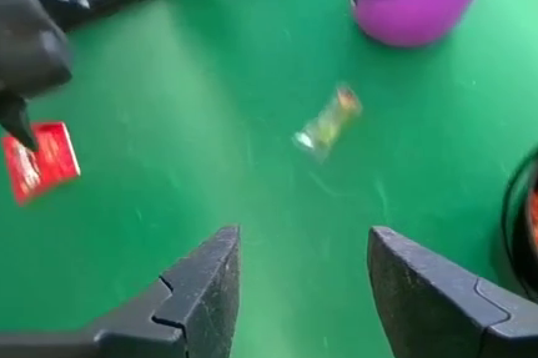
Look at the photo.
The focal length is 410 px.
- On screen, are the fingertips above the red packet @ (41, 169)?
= no
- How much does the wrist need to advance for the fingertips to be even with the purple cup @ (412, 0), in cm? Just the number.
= 25.4
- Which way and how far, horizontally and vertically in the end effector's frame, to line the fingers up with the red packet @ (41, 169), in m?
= left 0.260, down 0.085
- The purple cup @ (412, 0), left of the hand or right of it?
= right
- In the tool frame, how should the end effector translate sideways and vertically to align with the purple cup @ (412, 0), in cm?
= right 9.8, up 7.6
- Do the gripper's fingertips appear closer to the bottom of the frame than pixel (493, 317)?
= no
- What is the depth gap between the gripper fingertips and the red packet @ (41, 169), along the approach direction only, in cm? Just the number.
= 31.0
